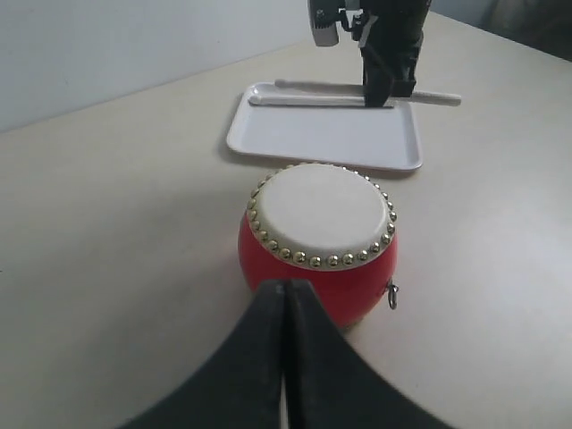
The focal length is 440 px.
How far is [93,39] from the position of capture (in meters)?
0.60

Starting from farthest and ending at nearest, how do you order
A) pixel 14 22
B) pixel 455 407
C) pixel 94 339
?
pixel 14 22 > pixel 94 339 > pixel 455 407

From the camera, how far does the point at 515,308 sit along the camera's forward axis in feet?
1.33

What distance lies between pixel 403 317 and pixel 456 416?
3.40 inches

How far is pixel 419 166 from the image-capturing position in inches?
21.74

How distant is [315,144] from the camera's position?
23.29 inches

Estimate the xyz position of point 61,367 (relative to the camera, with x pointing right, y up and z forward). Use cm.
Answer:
(-17.7, -13.7, 35.3)

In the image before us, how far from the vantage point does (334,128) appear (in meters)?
0.62

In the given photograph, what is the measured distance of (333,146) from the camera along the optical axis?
0.59m

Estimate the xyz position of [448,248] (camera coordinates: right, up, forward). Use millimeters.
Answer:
(169, -56, 458)

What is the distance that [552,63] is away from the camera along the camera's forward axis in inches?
31.56

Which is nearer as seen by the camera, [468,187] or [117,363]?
[117,363]

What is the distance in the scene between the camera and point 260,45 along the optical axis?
0.78 m

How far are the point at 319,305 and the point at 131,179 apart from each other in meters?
0.47

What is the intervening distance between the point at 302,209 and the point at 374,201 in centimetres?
5.9

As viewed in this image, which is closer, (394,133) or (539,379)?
(539,379)

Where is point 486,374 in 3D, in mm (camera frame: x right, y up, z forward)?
(163, -145, 358)

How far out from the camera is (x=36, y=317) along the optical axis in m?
0.39

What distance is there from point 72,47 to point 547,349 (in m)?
0.63

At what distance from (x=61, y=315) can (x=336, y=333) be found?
371 mm

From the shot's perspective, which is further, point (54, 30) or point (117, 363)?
point (54, 30)

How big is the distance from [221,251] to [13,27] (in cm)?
37.5

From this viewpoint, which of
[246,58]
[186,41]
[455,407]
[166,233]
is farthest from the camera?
[246,58]
